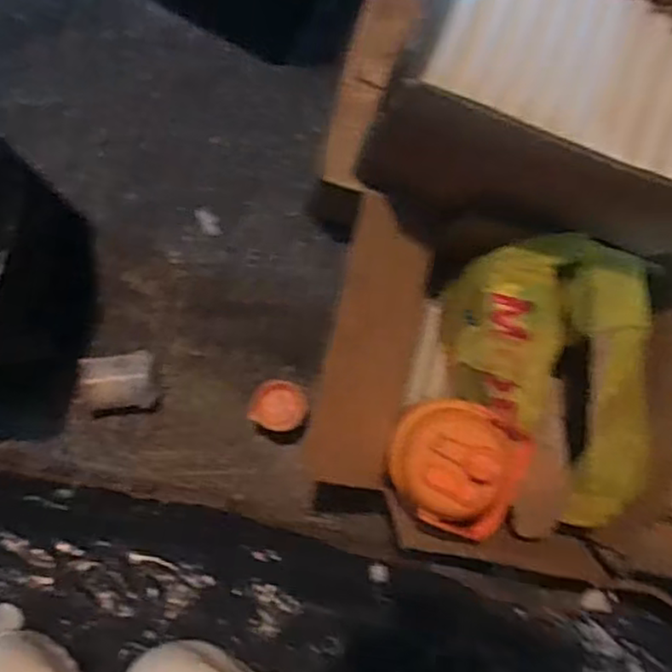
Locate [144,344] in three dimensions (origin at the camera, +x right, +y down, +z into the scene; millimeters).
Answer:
(-281, 13, 986)

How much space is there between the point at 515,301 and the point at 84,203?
25.52 inches

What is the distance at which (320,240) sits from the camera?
104.0cm

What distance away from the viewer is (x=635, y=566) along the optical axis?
0.782 m

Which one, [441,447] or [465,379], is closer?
[441,447]

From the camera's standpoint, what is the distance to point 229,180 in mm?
1056

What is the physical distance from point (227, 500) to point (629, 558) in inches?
21.53

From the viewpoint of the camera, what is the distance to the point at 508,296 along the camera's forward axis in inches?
29.36

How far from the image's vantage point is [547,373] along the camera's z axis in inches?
28.89

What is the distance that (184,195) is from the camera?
1038 mm

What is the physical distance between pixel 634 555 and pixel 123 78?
946mm

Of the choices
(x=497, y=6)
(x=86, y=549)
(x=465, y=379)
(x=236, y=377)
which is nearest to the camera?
(x=86, y=549)

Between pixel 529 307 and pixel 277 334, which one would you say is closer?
pixel 529 307

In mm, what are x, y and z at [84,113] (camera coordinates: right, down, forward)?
(-369, -326, 992)

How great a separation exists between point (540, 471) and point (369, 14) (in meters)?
0.590

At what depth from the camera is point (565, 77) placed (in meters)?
0.704

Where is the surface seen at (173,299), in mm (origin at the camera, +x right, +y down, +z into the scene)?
(-239, -54, 990)

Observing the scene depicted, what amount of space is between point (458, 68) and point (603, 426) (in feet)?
1.333

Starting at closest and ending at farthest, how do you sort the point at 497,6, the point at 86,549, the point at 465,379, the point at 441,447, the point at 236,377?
the point at 86,549, the point at 441,447, the point at 497,6, the point at 465,379, the point at 236,377

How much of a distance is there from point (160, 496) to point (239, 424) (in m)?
0.153

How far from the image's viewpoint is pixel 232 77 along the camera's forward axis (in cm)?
105.2

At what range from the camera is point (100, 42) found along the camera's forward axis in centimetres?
102.4

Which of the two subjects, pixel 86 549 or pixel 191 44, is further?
pixel 191 44
